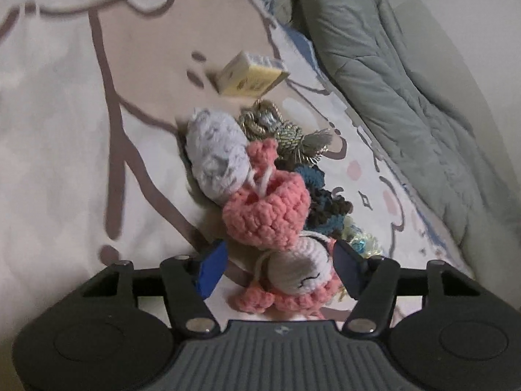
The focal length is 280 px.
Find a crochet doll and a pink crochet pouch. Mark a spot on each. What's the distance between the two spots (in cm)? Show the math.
Crochet doll: pixel (300, 277), depth ≈ 16.9 cm
Pink crochet pouch: pixel (267, 211), depth ≈ 15.3 cm
Difference across the image ≈ 4.9 cm
Depth difference = 16.9 − 15.3 = 1.6 cm
Straight-line distance = √(difference across the image² + depth difference²) = √(4.9² + 1.6²) = 5.2 cm
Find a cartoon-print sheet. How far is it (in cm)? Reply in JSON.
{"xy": [54, 119], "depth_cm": 12.5}
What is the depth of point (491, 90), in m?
0.929
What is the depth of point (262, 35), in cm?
38.7
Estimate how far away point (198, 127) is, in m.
0.196
